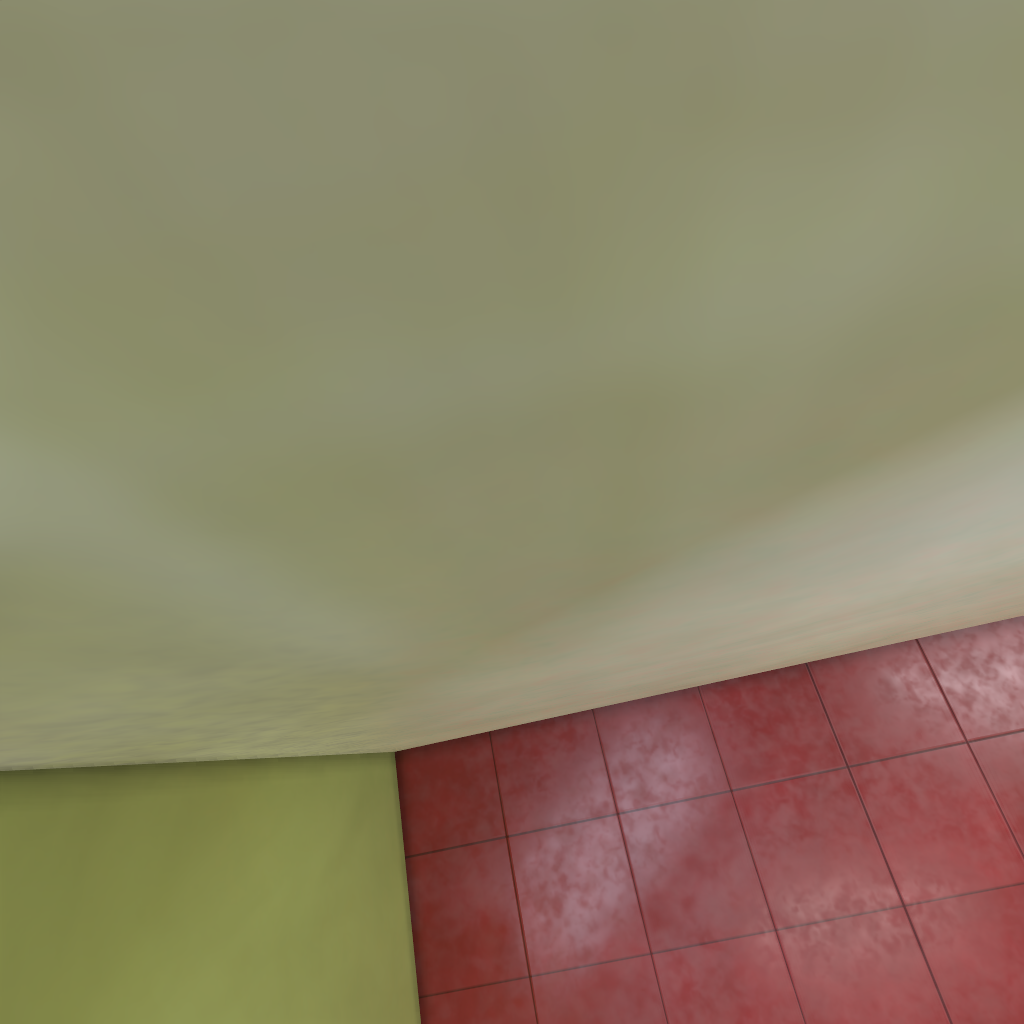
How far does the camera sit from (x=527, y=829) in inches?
57.49

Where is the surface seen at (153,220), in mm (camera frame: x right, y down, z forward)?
(-56, -46, 87)

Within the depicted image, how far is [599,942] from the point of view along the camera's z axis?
134.5 cm

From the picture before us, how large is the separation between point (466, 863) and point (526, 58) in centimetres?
169.8

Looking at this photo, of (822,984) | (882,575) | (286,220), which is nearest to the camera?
(286,220)

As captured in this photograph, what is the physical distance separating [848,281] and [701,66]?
0.238 ft

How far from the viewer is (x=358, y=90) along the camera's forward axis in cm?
7.6

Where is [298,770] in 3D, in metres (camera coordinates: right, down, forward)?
(-0.413, 0.501, 1.067)

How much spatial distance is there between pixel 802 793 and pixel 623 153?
168.4 centimetres

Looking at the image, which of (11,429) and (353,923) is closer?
(11,429)

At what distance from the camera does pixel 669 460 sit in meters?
0.200

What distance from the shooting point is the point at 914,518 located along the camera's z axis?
341 millimetres

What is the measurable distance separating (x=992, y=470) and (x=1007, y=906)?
1.609 meters

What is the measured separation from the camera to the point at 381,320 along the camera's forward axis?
4.49 inches

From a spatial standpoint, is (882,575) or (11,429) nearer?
(11,429)

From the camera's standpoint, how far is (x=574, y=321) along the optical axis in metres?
0.125

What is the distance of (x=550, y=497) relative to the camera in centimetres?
20.9

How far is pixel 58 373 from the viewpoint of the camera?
0.362ft

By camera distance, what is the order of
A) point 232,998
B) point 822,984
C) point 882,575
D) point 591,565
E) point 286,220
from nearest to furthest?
point 286,220, point 591,565, point 882,575, point 232,998, point 822,984

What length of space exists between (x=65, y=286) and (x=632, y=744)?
1.611 metres

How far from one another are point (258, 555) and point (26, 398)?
100 millimetres

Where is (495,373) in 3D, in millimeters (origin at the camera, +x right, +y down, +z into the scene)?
(-4, -34, 137)

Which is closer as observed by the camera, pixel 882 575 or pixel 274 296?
pixel 274 296
